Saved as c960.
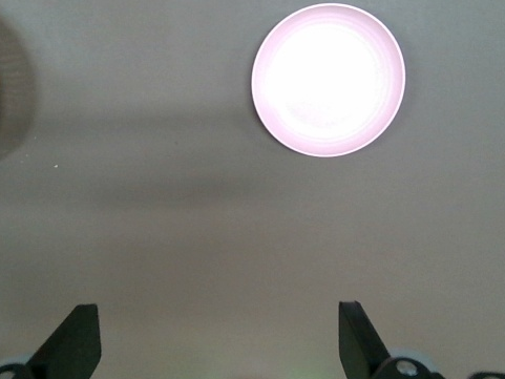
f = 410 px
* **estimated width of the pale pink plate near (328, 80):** 20 centimetres
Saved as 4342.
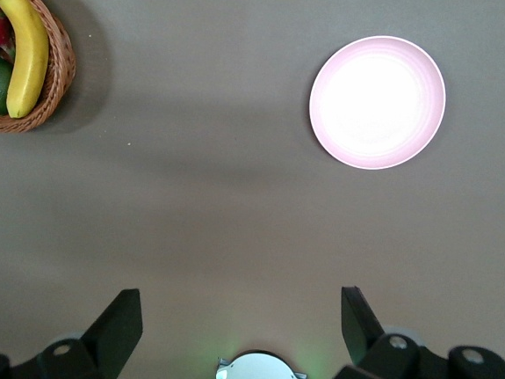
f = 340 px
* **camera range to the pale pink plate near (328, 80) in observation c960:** 54 centimetres
